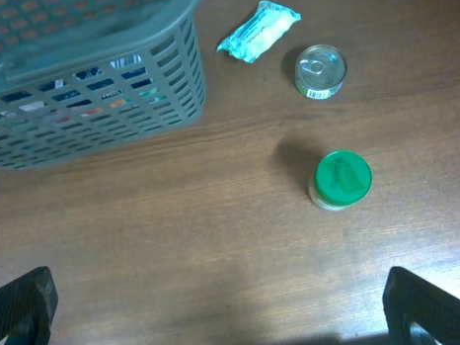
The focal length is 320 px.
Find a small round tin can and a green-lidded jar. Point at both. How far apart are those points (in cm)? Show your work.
Small round tin can: at (321, 63), depth ≈ 47.9 cm
Green-lidded jar: at (341, 180), depth ≈ 38.5 cm
Difference across the image ≈ 17.1 cm
Depth difference = 47.9 − 38.5 = 9.4 cm
Total distance = √(difference across the image² + depth difference²) = √(17.1² + 9.4²) = 19.5 cm
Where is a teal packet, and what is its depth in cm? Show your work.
Pixel: (258, 34)
Edge pixels: (234, 56), (283, 6)
Size in pixels = √((283 − 234)² + (56 − 6)²) = 70 px
True size ≈ 11.6 cm
Distance = focal length × true size / size in pixels = 320 × 11.6 / 70 = 53.0 cm
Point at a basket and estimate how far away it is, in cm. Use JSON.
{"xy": [56, 73], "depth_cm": 24.6}
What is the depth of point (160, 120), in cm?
44.1
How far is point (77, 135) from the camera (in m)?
0.419
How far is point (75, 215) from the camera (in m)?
0.509
